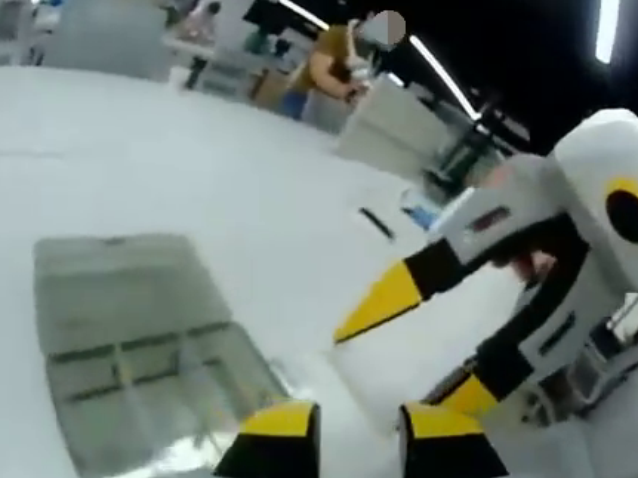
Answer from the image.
Estimate how far pixel x=351, y=440 lies from pixel x=261, y=184 in the physical scene. Measure in meters. Leave out the unit.
Answer: 0.484
how much farther is pixel x=421, y=216 compared to pixel x=369, y=324
Measure in meters. Leave out the unit.
Answer: 0.912
Do you think pixel x=338, y=5 or pixel x=351, y=440 is closer to the camera?
Answer: pixel x=351, y=440
hey which is further back, pixel x=99, y=197 or pixel x=261, y=184
Answer: pixel x=261, y=184
